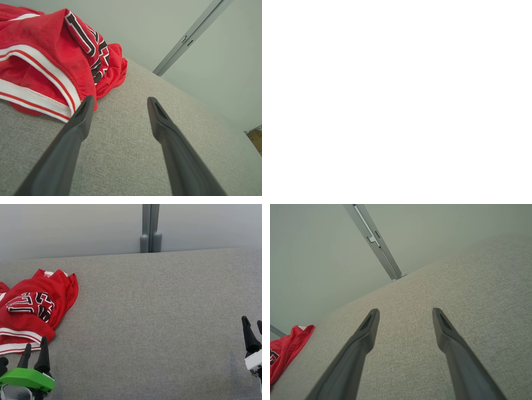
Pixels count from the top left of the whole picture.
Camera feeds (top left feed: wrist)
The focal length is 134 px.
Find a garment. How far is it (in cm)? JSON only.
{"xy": [24, 49], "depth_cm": 14.1}
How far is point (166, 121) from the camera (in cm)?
8.4
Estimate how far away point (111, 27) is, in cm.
59.6
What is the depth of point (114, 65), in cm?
26.6
